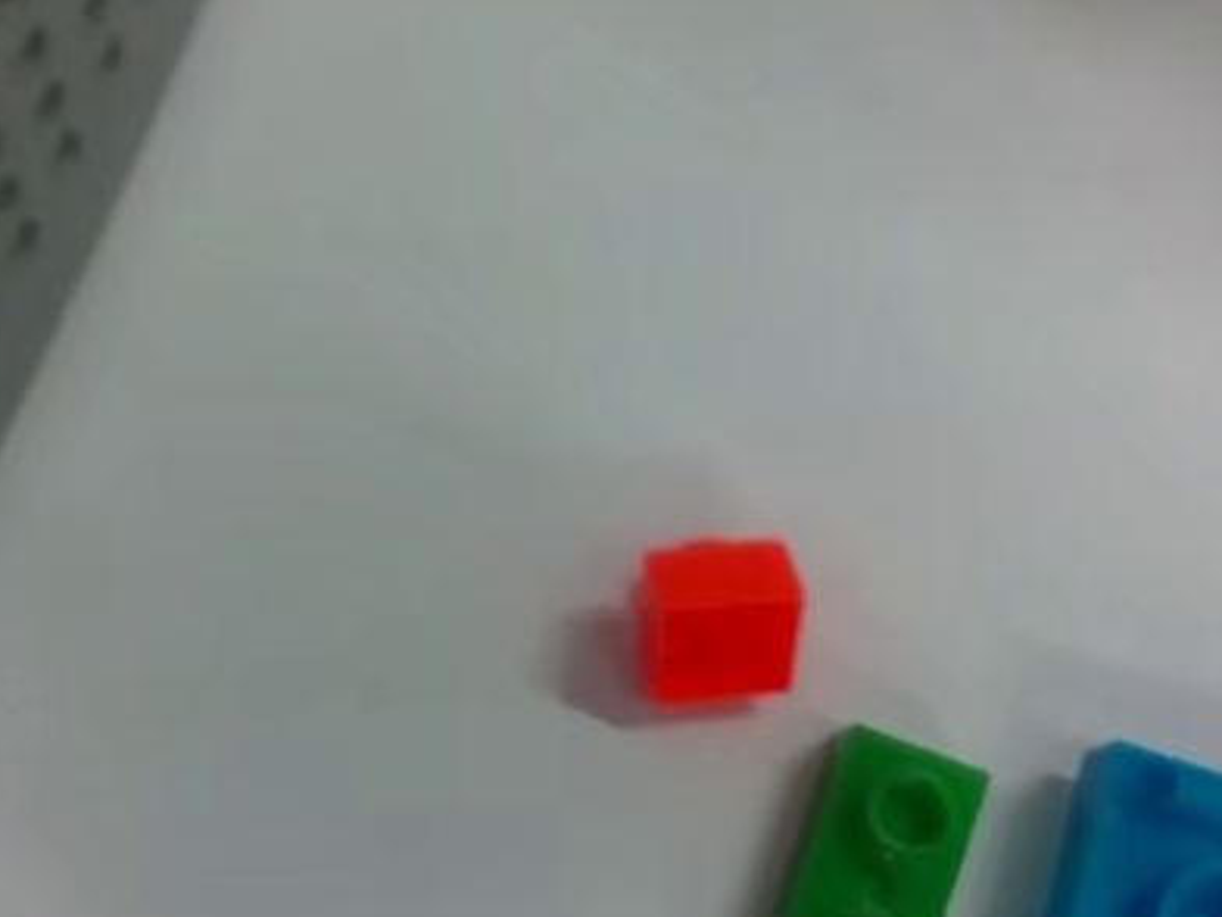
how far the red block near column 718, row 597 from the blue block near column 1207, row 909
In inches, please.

about 2.4 inches

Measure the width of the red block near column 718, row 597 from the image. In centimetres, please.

about 1.7 centimetres

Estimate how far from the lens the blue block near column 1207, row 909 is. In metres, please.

about 0.202 metres

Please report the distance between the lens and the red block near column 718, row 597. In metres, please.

about 0.203 metres

